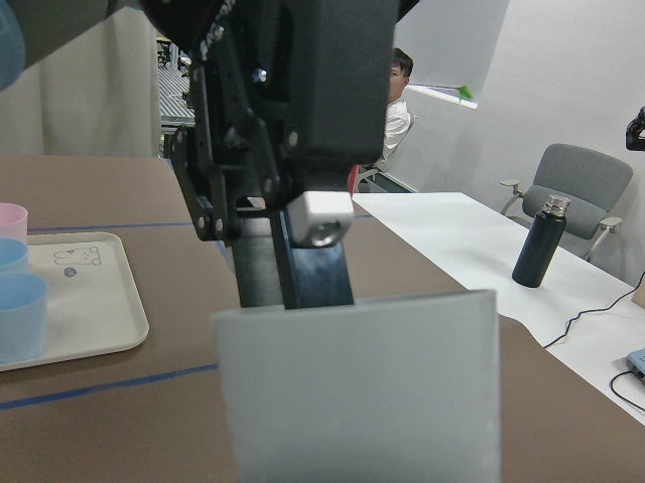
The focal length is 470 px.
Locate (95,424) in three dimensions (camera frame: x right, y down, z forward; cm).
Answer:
(-22.9, 18.5, 46.6)

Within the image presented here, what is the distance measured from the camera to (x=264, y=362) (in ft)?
0.458

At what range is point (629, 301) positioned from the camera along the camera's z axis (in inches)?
46.27

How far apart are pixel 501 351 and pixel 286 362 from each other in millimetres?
645

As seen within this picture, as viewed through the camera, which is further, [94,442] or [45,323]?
[45,323]

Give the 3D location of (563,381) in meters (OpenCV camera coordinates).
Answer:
(0.341, 0.202, 0.661)

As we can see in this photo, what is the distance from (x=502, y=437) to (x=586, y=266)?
0.971 m

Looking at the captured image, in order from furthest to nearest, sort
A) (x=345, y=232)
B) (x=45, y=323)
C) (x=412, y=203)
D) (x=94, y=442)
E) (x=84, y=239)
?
(x=412, y=203) → (x=84, y=239) → (x=45, y=323) → (x=94, y=442) → (x=345, y=232)

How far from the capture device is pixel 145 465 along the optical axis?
43.5 centimetres

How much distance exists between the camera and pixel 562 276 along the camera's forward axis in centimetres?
124.4

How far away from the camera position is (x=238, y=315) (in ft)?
0.468

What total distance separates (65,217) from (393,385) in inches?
33.91

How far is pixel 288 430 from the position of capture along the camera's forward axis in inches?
5.53

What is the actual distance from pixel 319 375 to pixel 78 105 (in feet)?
5.740

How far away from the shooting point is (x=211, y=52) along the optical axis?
19.0cm

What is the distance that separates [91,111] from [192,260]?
1125mm

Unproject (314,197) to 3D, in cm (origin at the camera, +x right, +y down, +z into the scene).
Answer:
(-0.3, -1.4, 15.5)

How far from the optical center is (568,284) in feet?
3.954

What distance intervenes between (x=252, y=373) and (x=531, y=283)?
114.2cm

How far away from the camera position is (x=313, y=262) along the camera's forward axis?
16.5 centimetres

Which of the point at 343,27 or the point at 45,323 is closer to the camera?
the point at 343,27

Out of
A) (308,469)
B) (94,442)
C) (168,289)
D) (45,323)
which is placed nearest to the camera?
(308,469)
